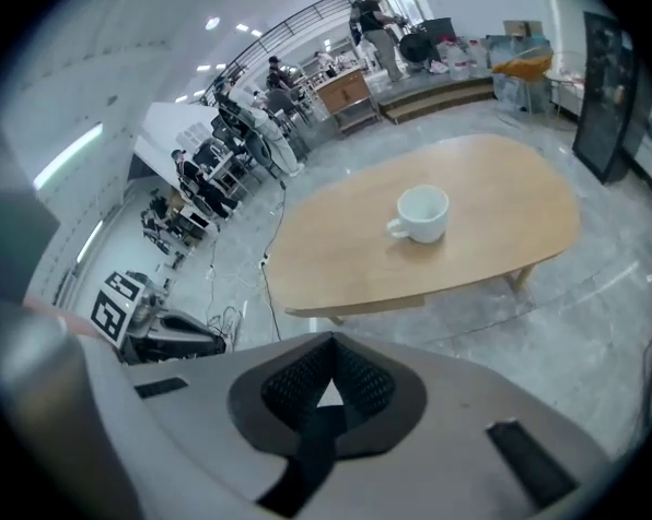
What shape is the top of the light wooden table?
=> A rounded oblong
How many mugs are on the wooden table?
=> One
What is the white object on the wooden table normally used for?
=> Drinking hot drinks
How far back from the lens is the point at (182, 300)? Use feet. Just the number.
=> 8.6
